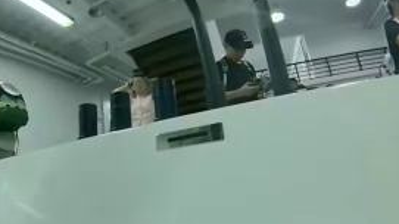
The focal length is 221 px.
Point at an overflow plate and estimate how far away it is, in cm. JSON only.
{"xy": [190, 134], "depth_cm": 33.5}
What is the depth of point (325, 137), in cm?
25.4
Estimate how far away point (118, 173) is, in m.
0.387
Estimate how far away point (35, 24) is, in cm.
282.8
